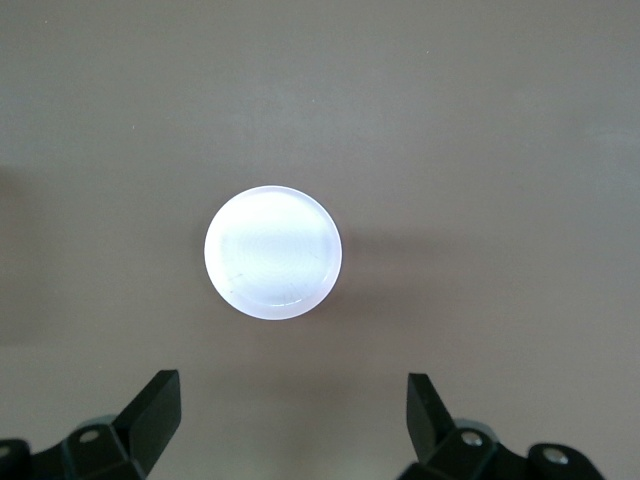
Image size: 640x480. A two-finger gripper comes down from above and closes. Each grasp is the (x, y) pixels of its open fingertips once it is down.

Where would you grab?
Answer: [[208, 215], [234, 230]]

